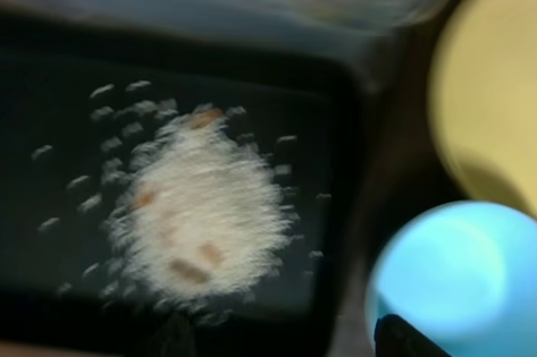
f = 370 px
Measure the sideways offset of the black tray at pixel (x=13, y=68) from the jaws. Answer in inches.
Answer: Left by 7 in.
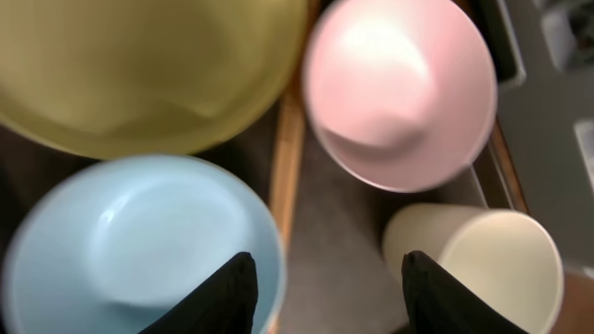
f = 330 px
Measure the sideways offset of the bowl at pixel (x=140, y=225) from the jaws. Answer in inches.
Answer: Left by 4 in.
